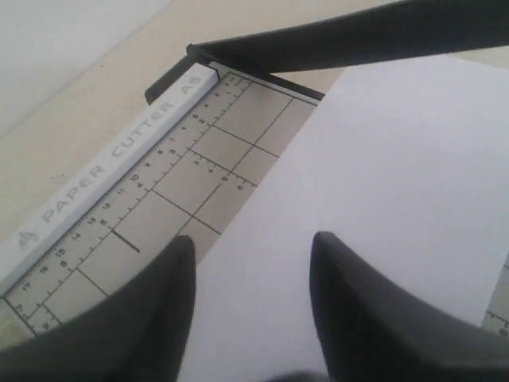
Give me the in-plane correction for aiming the gripper at the paper at (x=396, y=166).
right by 6.8cm / up by 0.7cm

With 3.5cm more along my pointing direction, would I still be short of the paper at (x=396, y=166)?
yes

